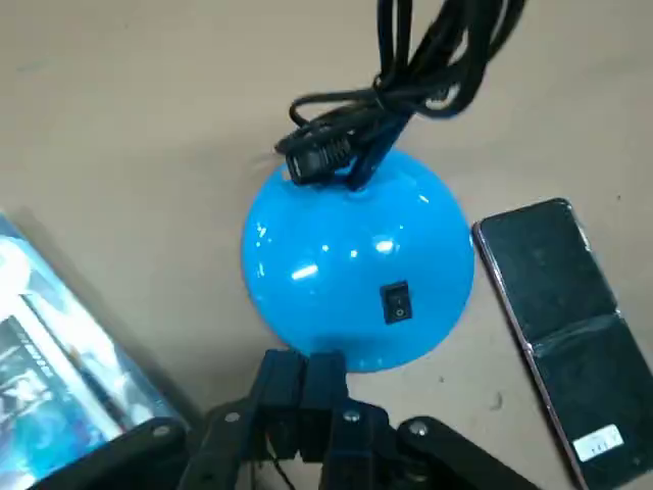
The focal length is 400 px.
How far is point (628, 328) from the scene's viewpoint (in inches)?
9.85

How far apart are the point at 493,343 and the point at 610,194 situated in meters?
0.149

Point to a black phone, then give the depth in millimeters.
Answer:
(560, 306), 247 millimeters

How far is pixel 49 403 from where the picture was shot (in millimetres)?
182

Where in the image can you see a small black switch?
(397,301)

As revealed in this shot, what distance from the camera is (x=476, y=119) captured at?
0.282 meters

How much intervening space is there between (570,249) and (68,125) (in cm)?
32.4

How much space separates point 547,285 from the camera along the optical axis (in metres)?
0.250

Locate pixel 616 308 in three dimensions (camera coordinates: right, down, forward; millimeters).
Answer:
(186, 39, 253)

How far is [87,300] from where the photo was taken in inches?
8.22

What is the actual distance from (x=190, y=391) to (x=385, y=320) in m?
0.109

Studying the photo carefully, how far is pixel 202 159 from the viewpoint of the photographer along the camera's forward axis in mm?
240

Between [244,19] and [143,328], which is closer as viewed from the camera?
[143,328]

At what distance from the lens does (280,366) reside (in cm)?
12.5

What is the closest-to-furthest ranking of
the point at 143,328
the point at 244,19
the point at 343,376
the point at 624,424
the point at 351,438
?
the point at 351,438 < the point at 343,376 < the point at 143,328 < the point at 624,424 < the point at 244,19

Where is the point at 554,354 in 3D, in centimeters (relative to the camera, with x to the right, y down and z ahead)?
(13.7, 6.4, 23.8)

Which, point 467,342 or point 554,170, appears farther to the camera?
point 554,170

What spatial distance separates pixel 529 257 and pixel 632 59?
0.212 meters

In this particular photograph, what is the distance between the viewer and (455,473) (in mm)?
81
